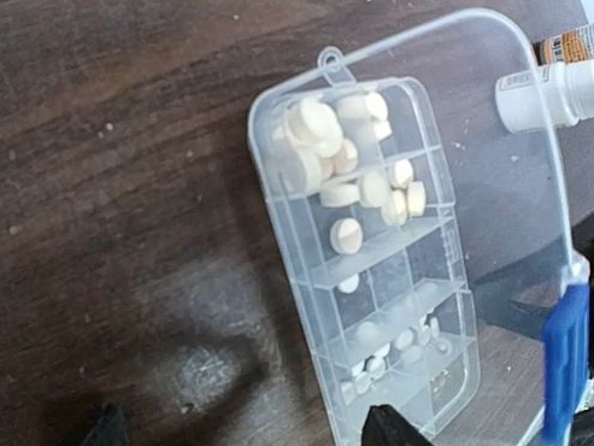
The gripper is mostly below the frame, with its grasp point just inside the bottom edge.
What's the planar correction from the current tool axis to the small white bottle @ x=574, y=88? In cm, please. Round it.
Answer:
You'd move 16 cm to the right and 8 cm up.
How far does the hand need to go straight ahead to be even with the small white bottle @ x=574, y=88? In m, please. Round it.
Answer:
Around 0.09 m to go.
